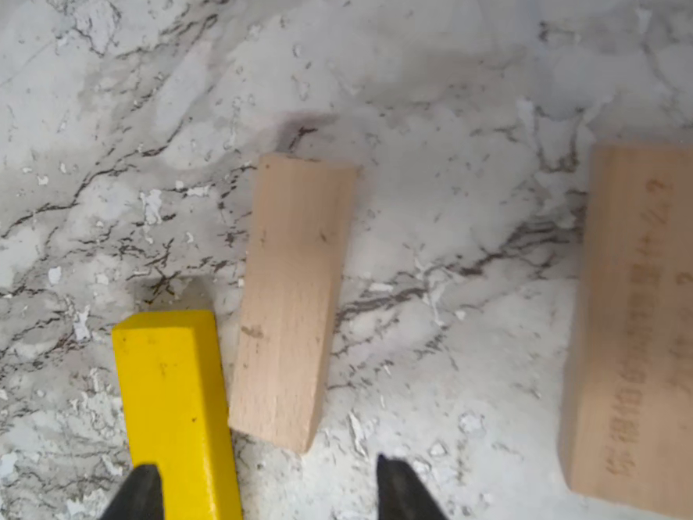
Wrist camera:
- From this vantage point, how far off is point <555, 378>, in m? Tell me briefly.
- The camera is separated from point <555, 378> by 0.149 metres.
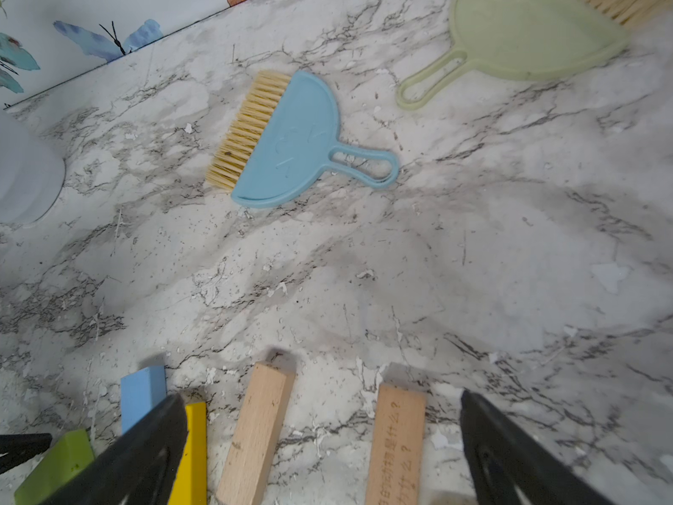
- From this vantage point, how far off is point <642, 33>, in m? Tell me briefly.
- The camera is separated from point <642, 33> by 0.189 metres.
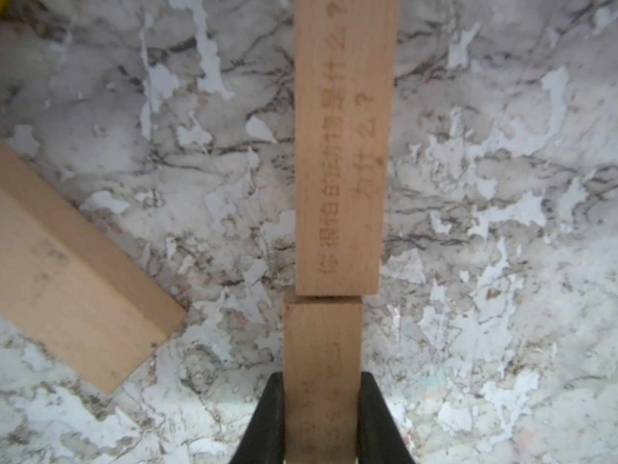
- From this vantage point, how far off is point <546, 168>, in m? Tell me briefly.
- The camera is separated from point <546, 168> by 0.085 metres.
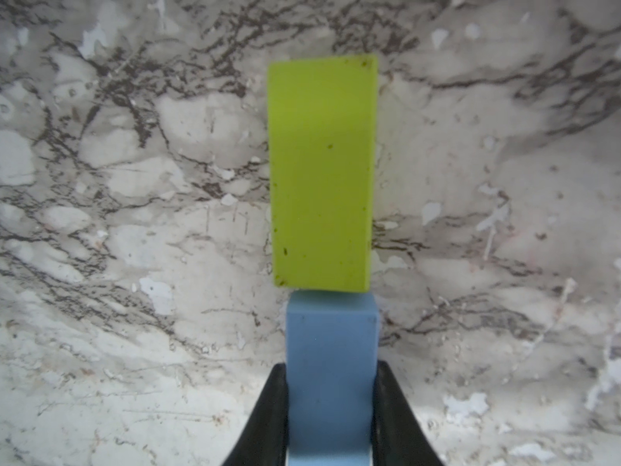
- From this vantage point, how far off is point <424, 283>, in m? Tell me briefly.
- The camera is separated from point <424, 283> by 0.088 metres.
